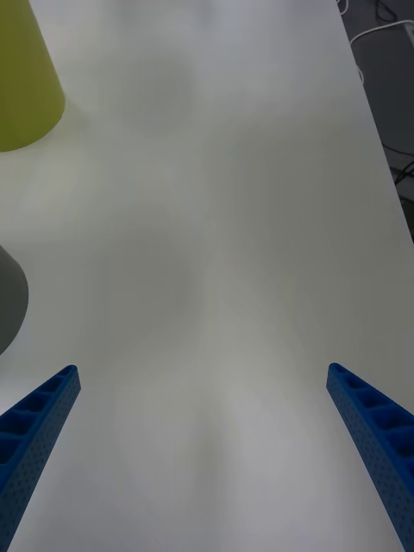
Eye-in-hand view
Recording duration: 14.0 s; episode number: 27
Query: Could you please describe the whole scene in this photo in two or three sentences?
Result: A pale, smooth tabletop fills most of the view, with part of a yellow-green object and part of a dark gray rounded object at the left edge. Two blue gripper fingers reach in from the lower corners. Beyond the table's edge at the upper right, some cables are visible against a dark background.
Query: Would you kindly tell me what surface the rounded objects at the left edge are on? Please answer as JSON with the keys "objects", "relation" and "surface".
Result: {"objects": "rounded objects at the left edge", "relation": "on", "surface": "white table"}
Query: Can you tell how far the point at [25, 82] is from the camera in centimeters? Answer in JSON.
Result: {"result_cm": 40.5}
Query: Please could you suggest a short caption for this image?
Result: Gripper over a mostly empty white table
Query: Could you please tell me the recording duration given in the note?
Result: 14.0 s
